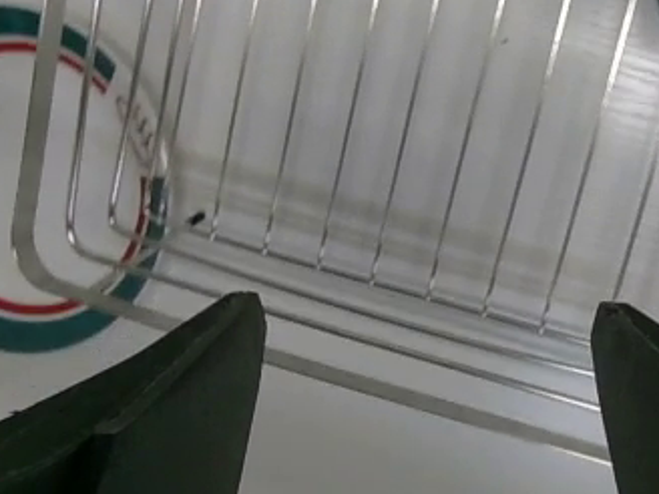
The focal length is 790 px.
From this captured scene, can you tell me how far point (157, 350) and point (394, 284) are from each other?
0.319m

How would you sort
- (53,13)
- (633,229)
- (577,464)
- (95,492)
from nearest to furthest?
(95,492) → (53,13) → (633,229) → (577,464)

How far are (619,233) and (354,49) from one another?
16.8 centimetres

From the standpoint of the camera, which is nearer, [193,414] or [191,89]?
[193,414]

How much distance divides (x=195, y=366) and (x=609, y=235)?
32.3 cm

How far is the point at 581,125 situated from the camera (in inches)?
15.14

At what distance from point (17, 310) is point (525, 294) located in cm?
29.8

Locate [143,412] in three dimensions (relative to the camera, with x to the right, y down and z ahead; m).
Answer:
(-0.021, 0.019, 0.094)

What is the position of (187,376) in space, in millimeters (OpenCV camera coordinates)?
(-18, 17, 109)

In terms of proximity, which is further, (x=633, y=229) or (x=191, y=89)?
(x=191, y=89)

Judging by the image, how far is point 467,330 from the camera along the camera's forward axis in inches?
16.66

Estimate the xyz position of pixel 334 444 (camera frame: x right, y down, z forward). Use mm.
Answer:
(4, 113, 462)

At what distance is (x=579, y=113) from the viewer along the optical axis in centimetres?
38.3

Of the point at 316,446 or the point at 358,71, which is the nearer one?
the point at 358,71

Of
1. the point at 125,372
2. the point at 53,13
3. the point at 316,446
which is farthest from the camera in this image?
the point at 316,446

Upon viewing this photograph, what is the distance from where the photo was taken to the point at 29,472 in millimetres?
73

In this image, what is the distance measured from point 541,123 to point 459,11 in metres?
0.071

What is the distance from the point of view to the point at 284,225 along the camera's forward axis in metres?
0.443

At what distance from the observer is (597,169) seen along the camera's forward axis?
1.269ft

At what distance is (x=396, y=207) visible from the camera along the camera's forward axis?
0.422 m

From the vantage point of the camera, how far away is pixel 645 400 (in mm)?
108

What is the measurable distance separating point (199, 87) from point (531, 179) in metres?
0.187

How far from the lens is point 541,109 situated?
389 millimetres
